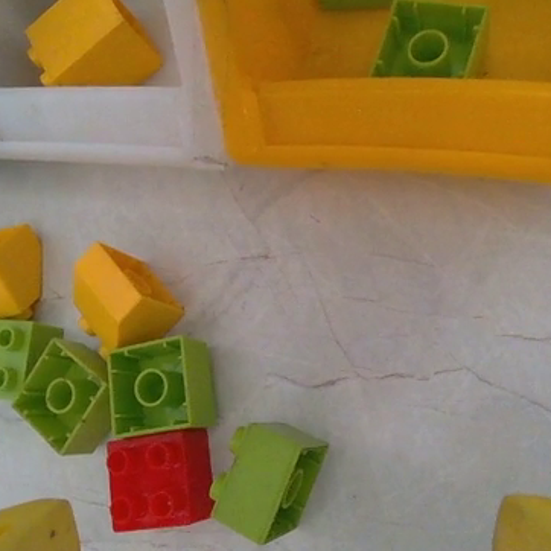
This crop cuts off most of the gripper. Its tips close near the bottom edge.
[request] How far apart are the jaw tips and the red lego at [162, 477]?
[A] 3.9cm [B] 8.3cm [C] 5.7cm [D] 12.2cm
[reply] [D]
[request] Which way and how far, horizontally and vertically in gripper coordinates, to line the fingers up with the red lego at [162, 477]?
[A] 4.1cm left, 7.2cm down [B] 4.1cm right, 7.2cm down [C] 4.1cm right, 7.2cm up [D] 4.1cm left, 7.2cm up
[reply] [A]
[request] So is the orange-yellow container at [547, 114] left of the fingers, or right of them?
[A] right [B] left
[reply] [A]
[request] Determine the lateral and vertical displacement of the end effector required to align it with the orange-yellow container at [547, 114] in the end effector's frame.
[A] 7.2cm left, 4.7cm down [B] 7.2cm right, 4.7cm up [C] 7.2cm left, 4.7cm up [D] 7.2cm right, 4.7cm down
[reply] [B]
